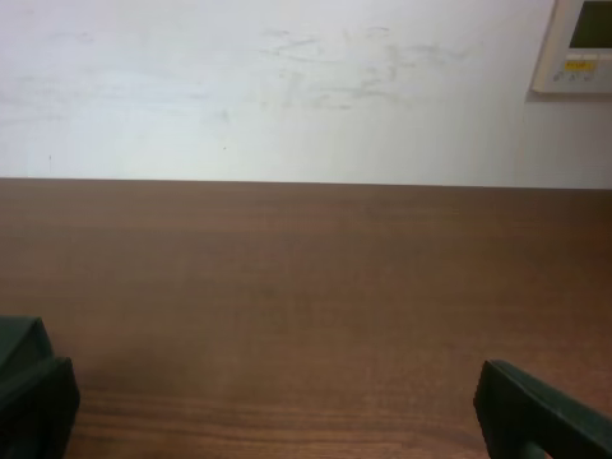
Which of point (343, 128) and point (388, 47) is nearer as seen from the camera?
point (388, 47)

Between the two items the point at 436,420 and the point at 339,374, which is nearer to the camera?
the point at 436,420

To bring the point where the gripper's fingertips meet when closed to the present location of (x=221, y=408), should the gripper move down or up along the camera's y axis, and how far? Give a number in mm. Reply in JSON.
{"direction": "down", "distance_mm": 89}

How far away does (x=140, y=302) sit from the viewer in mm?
372

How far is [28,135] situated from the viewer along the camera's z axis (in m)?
0.573

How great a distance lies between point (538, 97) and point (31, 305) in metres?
0.657

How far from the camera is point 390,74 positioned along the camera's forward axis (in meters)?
0.561

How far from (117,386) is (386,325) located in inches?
8.69

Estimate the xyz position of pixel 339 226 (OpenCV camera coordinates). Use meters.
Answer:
(0.041, -0.004, 0.517)

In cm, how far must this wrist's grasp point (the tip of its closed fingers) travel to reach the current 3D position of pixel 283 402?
21.3

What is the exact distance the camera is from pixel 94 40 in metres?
0.520

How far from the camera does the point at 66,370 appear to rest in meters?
0.088

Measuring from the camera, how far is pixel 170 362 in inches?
12.33

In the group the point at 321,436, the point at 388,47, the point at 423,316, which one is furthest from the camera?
the point at 388,47

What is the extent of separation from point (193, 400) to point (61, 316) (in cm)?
15.7

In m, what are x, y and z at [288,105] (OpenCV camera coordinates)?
(-0.025, -0.173, 0.575)

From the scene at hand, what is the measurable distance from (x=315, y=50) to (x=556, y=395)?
0.535 m

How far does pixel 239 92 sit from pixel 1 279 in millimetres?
363

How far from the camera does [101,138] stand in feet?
1.910

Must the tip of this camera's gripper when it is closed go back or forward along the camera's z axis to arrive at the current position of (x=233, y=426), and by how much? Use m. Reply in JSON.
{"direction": "forward", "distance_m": 0.176}

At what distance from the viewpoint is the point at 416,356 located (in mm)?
335

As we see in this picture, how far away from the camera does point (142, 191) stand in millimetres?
577

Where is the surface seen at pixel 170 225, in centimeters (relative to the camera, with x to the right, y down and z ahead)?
(-16.7, -0.6, 49.8)

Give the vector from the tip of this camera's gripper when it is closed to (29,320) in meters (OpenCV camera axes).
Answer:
(-0.153, 0.019, 0.133)

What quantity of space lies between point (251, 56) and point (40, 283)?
37.3 cm

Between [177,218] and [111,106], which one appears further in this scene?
[111,106]

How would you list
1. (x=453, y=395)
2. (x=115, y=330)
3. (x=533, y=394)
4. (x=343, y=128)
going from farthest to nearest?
(x=343, y=128), (x=115, y=330), (x=453, y=395), (x=533, y=394)
